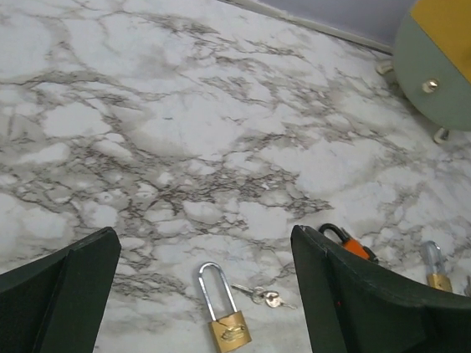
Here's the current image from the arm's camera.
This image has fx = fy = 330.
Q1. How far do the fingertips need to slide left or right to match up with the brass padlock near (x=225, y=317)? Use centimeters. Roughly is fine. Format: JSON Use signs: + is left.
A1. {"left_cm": -1}

